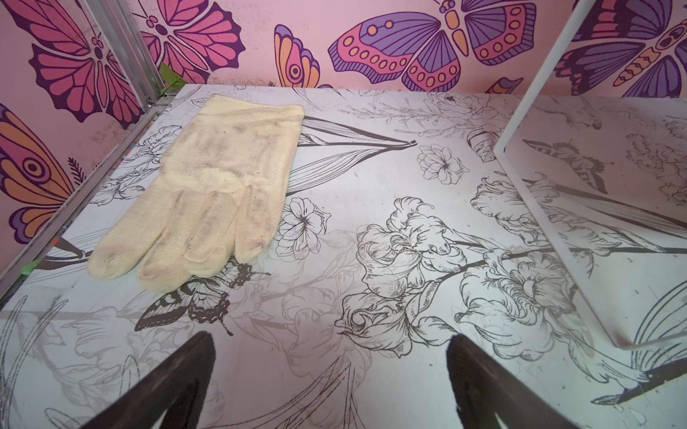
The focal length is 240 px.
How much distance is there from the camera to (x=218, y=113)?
306 millimetres

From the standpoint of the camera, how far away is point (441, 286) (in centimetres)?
18.4

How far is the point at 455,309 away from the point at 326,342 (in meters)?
0.095

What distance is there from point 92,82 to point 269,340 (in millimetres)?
399

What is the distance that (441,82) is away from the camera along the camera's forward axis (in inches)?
15.76

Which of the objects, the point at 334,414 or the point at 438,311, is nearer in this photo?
the point at 334,414

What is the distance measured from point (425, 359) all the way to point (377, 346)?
3.1 centimetres

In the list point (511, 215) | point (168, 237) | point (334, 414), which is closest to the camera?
point (334, 414)

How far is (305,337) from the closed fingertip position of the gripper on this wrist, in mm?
74

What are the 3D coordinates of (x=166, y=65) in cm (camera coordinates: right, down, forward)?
(-26.6, -21.8, 38.6)

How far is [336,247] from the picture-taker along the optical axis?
0.670 ft

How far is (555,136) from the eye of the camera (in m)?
0.314

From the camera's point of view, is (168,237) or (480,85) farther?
(480,85)

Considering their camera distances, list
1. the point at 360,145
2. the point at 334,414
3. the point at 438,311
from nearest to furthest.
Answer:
the point at 334,414
the point at 438,311
the point at 360,145

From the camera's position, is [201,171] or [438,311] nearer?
[438,311]

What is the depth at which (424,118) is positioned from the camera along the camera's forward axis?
1.094ft

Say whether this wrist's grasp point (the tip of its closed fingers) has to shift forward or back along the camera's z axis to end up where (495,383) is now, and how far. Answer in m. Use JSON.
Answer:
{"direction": "back", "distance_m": 0.026}

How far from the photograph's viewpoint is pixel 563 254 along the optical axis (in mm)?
204

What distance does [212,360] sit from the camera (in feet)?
0.318

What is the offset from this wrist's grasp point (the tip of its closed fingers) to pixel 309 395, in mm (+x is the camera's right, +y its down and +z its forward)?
(-14, 52, 47)

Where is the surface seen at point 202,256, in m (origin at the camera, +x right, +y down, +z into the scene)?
(-0.097, 0.032, 0.179)

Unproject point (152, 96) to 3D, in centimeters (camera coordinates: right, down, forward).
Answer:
(-29.1, -17.4, 39.0)

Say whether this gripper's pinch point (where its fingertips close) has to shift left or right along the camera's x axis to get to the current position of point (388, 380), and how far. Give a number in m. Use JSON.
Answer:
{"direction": "right", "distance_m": 0.034}

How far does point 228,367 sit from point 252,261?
6.9 cm

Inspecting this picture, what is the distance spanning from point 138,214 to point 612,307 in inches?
15.00

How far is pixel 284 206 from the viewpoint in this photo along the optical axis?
230 mm

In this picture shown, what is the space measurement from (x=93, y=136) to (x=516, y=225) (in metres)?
0.510
